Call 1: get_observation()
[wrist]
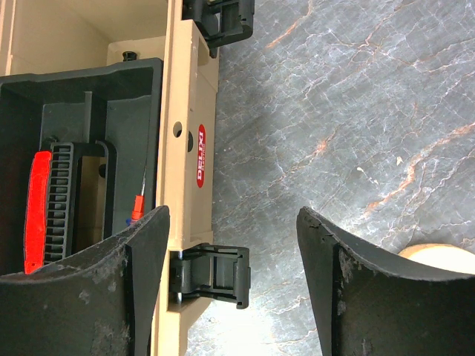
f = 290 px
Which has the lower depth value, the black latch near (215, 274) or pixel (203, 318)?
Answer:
black latch near (215, 274)
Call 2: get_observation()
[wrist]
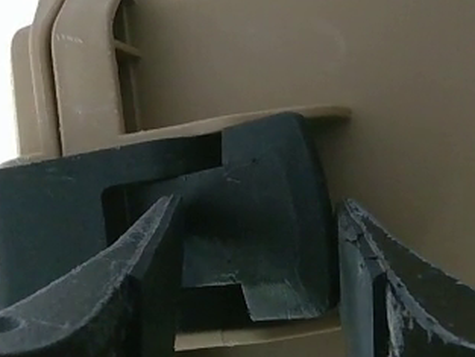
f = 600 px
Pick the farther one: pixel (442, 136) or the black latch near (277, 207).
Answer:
pixel (442, 136)
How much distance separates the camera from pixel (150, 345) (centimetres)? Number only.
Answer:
9.5
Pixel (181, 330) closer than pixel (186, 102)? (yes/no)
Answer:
Yes.
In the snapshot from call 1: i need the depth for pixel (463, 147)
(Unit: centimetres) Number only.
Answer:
34.7
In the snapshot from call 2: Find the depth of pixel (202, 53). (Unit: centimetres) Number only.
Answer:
17.9
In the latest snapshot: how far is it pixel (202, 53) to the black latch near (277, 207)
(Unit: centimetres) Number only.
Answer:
6.2
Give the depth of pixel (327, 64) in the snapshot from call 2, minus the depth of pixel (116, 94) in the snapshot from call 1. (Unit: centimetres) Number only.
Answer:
-14.4
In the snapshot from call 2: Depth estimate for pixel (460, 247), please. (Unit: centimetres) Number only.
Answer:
16.2
